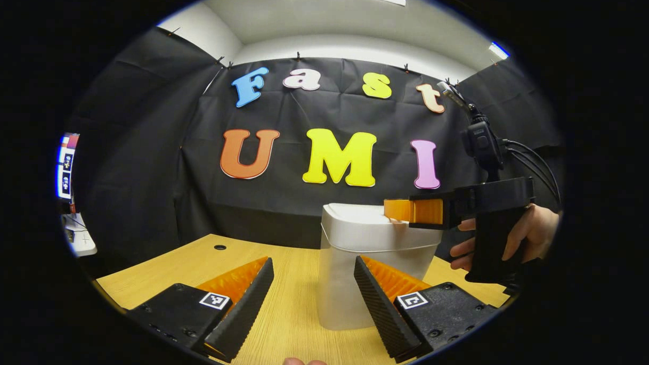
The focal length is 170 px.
Estimate how far from the lens the wooden desk located at (292, 308) is. Measure in centimetres. A rough figure will do. Number only. Answer: 27
distance from the spot at (357, 97) to the wooden desk located at (292, 308) (centimetres)? A rough figure will do. Number only. Answer: 102
The spot at (230, 72) — depth (centimetres)? A rough figure will do. Number only. Answer: 76
If you stretched a string from the spot at (184, 141) straight to the spot at (335, 227), how long would it be (centimetres)? A rough figure will do. Number only. Answer: 90
Next, the distance between the spot at (380, 293) and the spot at (230, 72). Measure in centimetres. A rough figure will do. Number only. Answer: 131
Which is closer to where the photo was taken from, the spot at (380, 293) or the spot at (368, 66)? Answer: spot at (380, 293)
Does the spot at (335, 227) lie farther from the camera than the spot at (357, 97)? Yes or no? Answer: No.
Camera distance of the spot at (268, 127) (centimetres)? A rough figure will do. Number only. Answer: 75
